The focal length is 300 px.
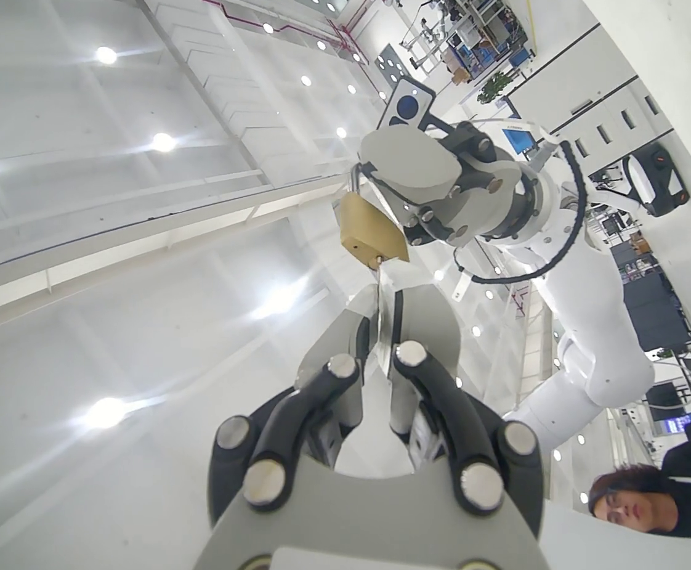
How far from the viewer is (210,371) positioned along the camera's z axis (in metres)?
3.322

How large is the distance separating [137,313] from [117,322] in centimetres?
19.4

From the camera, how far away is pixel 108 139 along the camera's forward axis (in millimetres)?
3558

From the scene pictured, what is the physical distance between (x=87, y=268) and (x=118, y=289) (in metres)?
0.336

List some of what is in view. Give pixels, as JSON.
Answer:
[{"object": "lock", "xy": [370, 234]}]

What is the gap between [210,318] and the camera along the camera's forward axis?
11.491 feet

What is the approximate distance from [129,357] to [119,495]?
1.204 meters

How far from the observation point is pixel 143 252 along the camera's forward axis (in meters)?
3.161

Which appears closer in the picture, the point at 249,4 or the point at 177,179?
the point at 177,179

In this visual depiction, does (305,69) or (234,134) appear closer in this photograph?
(234,134)

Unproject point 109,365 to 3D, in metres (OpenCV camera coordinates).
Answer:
(-2.210, 0.761, 2.841)

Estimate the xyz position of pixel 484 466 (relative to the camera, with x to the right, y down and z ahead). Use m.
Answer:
(0.031, 0.039, 0.061)

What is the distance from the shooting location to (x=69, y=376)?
261.5 cm

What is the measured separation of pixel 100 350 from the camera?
111.69 inches

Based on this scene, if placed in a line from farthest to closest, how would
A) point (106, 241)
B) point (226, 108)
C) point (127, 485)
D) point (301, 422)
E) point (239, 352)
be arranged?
point (226, 108) → point (239, 352) → point (106, 241) → point (127, 485) → point (301, 422)

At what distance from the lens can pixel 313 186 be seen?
410.3 centimetres

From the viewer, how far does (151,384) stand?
2.985 metres

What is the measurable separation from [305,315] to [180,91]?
3.730 meters
